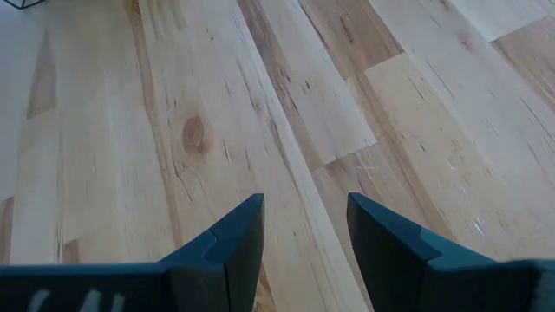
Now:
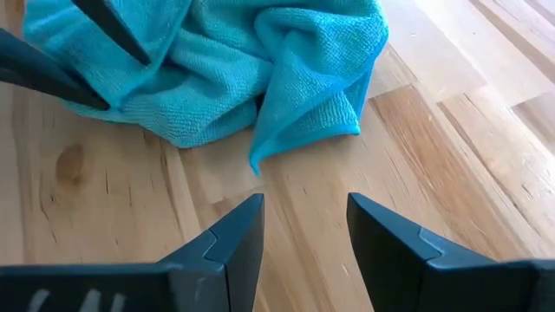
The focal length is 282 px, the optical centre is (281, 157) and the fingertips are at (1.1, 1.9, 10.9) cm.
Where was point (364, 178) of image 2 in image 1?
[493, 129]
